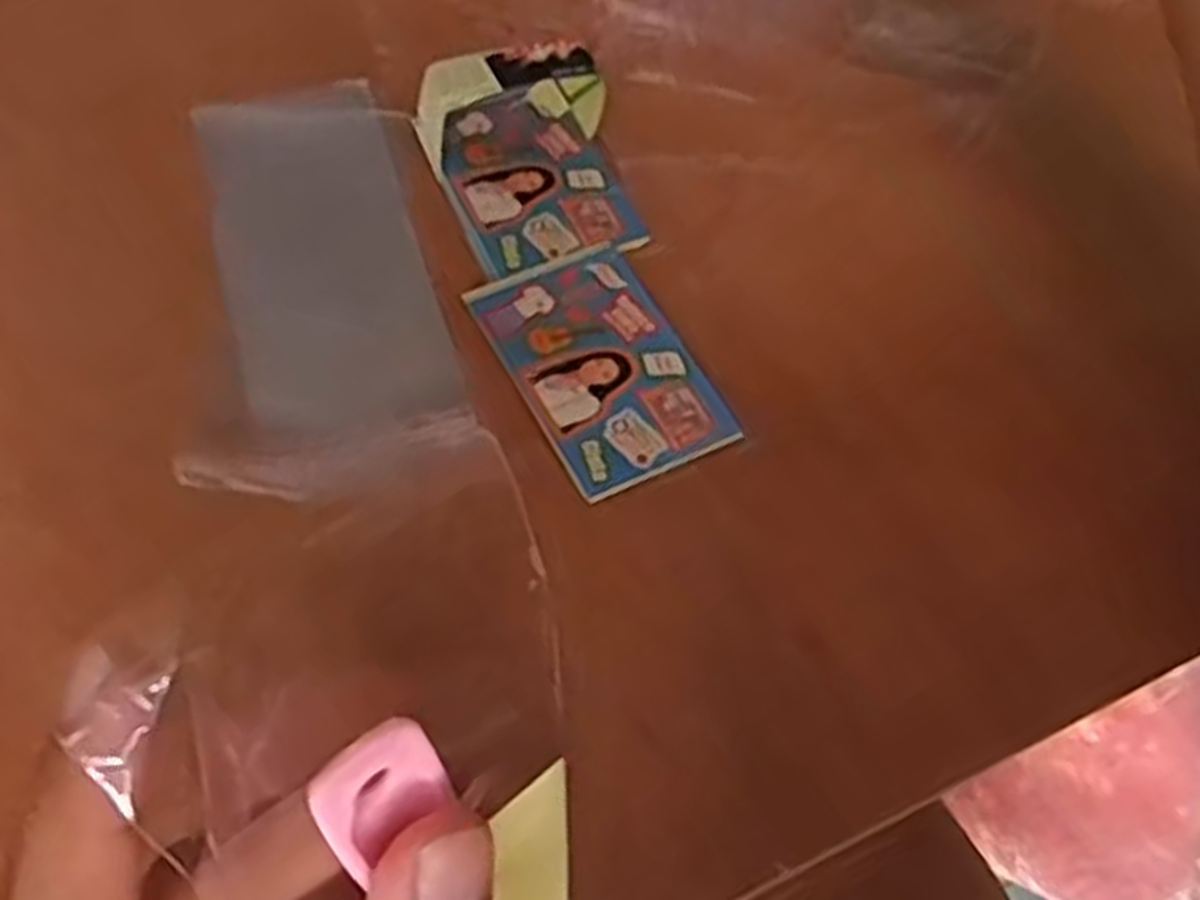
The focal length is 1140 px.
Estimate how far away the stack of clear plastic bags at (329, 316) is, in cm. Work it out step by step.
Endpoints: (335, 86), (335, 499)
Actual span ≈ 14.8 cm
Span in the image = 499 - 86 = 413 px
Depth = focal length · actual span / span in the image = 1140 · 14.8 / 413 = 40.9 cm
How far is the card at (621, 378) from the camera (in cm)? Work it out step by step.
Endpoints: (545, 268), (671, 472)
Actual span ≈ 8.2 cm
Span in the image = √((671 - 545)² + (472 - 268)²) = 240 px
Depth = focal length · actual span / span in the image = 1140 · 8.2 / 240 = 39.0 cm
